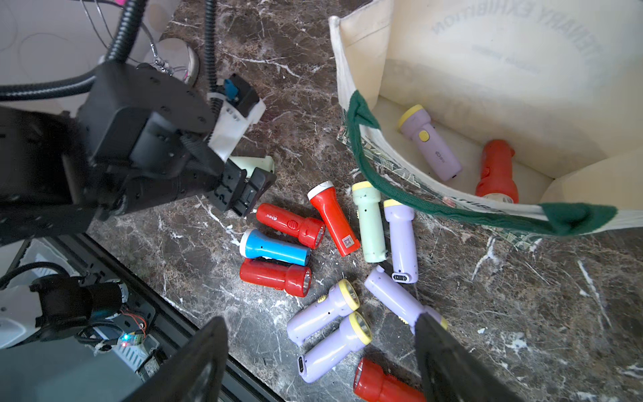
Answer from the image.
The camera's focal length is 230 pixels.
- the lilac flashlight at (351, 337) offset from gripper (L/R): Right 4.4 cm
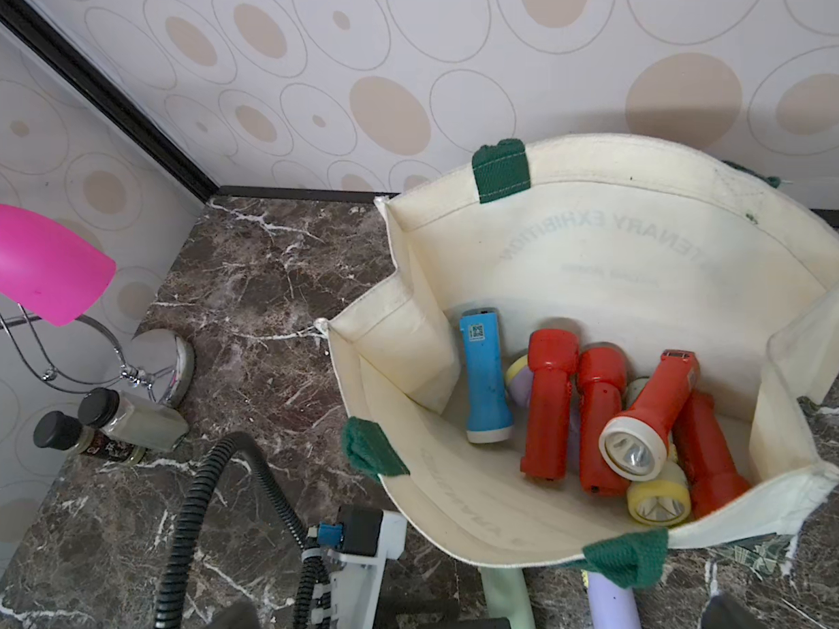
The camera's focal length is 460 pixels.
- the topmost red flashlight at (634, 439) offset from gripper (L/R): Right 11.0 cm
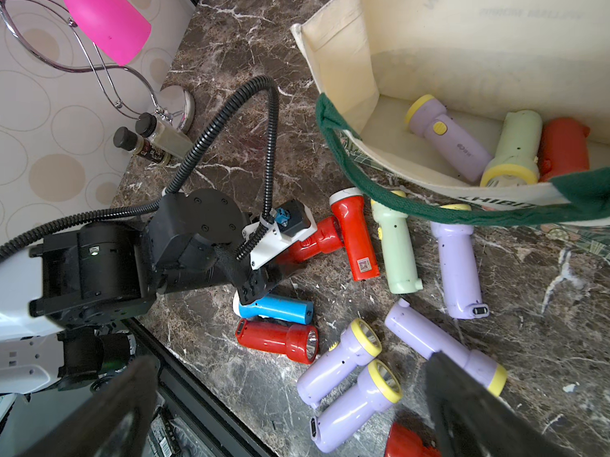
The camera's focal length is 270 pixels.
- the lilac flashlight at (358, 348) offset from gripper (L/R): Right 8.0 cm
